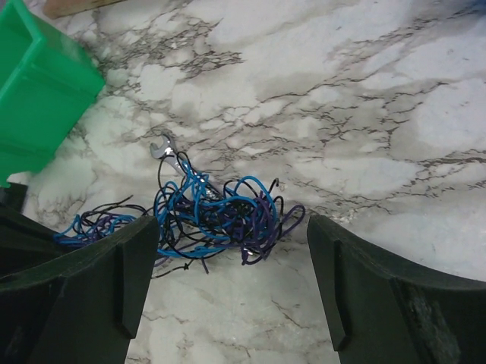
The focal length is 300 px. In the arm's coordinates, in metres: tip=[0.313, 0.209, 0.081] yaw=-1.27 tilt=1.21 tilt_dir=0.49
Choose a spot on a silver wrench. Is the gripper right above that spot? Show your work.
Silver wrench: at (172, 154)
Going straight down, the gripper lands at: (273, 233)
Offset right in the picture ≈ -0.097 m
Offset up in the picture ≈ 0.078 m
Picture right, in the arm's axes = (cos(yaw), sin(yaw)) = (cos(-1.27), sin(-1.27)) = (0.296, -0.955)
Picture up, in the arm's axes = (-sin(yaw), cos(yaw)) = (0.955, 0.296)
Move = offset right · picture right + offset up · picture up = -0.097 · (0.296, -0.955) + 0.078 · (0.955, 0.296) = (0.046, 0.116) m
Goal = tip + move = (0.313, 0.209) + (0.046, 0.116) = (0.359, 0.325) m
Length of the move = √(0.046² + 0.116²) = 0.125 m
Lined up (within 0.02 m)? 0.125 ≥ 0.02, so no
